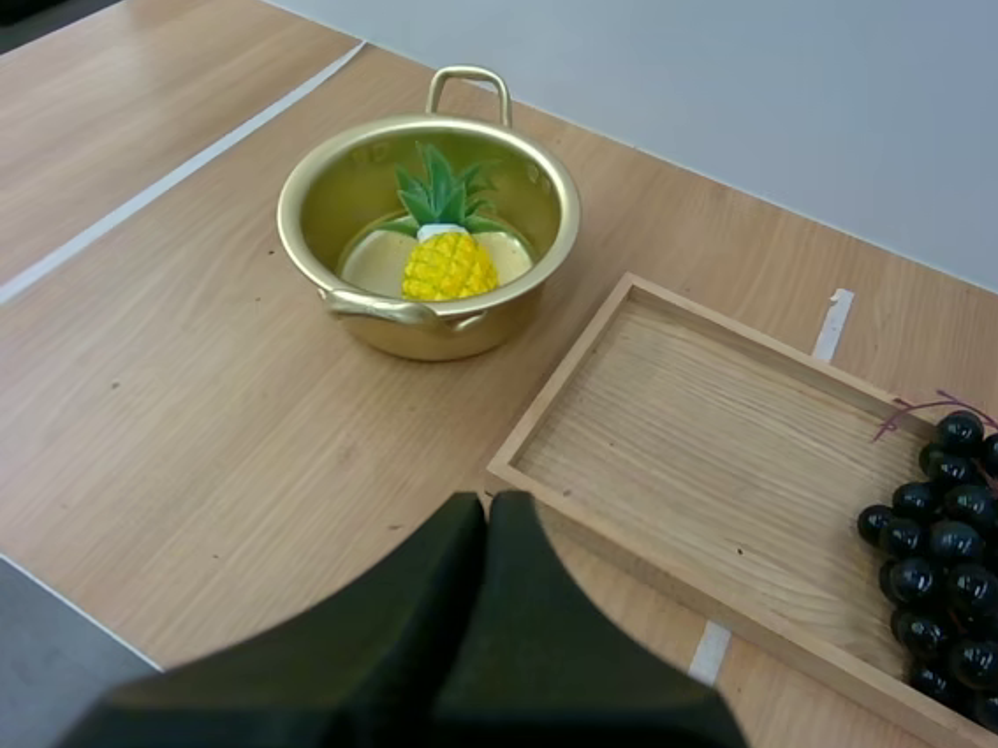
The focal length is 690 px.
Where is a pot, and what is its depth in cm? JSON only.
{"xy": [451, 331], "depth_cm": 35.0}
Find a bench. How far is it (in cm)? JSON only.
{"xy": [175, 421], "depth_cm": 36.5}
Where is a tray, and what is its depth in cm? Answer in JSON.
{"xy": [704, 435], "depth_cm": 37.9}
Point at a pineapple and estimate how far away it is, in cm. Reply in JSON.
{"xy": [447, 261], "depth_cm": 37.8}
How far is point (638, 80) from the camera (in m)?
0.505
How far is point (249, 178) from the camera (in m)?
0.487
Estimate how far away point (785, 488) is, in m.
0.363
